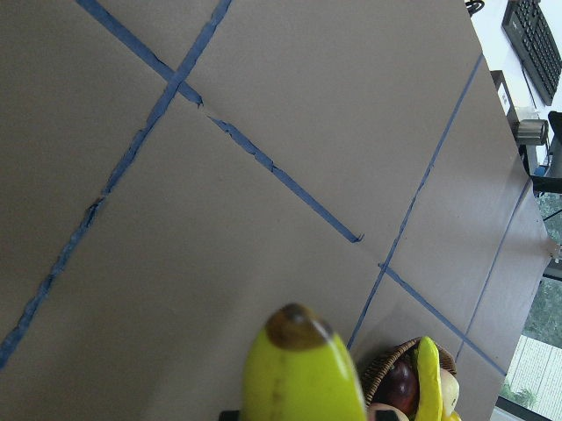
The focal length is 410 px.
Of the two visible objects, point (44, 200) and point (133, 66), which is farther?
point (133, 66)

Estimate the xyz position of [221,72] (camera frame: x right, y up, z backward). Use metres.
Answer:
(-0.051, 0.120, -0.348)

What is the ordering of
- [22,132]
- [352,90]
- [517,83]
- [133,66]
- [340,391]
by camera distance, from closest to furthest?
[340,391], [22,132], [133,66], [352,90], [517,83]

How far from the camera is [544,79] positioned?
45.04 inches

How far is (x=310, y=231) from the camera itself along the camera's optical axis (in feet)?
1.52

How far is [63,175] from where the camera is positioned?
0.28 m

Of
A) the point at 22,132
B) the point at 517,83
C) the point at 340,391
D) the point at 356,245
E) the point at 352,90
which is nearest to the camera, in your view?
the point at 340,391

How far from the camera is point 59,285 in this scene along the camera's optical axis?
29.0 centimetres

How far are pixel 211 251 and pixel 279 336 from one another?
24.6cm

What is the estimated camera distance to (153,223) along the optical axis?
330 mm

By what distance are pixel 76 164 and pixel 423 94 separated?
1.530ft

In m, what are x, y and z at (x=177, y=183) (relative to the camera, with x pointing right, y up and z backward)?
(-0.086, 0.024, -0.339)

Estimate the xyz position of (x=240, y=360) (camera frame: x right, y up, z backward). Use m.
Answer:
(-0.043, -0.153, -0.425)

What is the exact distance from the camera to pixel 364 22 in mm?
460

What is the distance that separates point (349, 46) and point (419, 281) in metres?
0.39

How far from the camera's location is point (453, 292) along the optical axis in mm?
766

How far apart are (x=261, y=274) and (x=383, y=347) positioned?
30.4cm

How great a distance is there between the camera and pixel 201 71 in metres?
0.34

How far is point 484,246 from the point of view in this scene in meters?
0.83

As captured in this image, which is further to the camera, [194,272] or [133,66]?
[194,272]

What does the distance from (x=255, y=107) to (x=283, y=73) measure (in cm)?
4.7

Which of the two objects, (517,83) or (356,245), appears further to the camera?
(517,83)

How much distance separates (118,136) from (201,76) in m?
0.09
